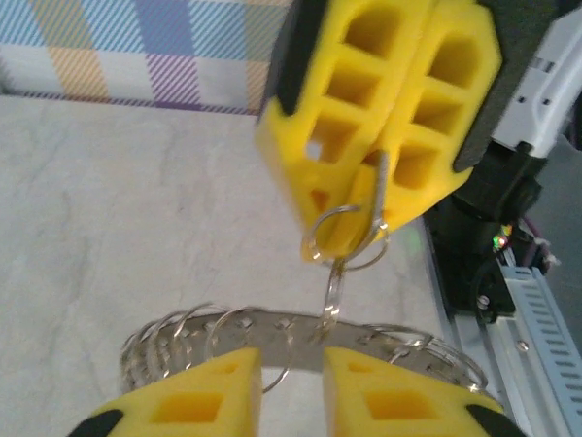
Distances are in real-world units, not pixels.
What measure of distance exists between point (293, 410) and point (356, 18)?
306 millimetres

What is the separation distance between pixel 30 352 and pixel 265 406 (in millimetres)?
217

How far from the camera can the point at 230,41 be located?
629 millimetres

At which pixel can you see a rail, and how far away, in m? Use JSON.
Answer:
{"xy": [557, 329], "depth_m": 0.377}

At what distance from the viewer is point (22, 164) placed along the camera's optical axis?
0.533 metres

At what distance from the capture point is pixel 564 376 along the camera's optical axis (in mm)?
342

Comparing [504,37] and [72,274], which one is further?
[72,274]

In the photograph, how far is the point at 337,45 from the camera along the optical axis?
7.7cm

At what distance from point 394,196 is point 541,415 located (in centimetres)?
33.8

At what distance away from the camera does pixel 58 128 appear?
605 mm

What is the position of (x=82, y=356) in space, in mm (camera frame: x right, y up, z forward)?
(-187, -124, 336)

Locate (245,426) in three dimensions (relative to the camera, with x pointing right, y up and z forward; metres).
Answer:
(-0.008, -0.038, 0.070)

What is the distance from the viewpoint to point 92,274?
40.1 cm

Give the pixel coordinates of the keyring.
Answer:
[275, 331]

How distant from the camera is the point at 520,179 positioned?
34.0 centimetres

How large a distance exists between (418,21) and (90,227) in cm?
46.2

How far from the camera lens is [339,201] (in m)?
0.091

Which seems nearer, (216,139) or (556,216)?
(556,216)

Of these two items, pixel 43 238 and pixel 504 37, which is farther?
pixel 43 238
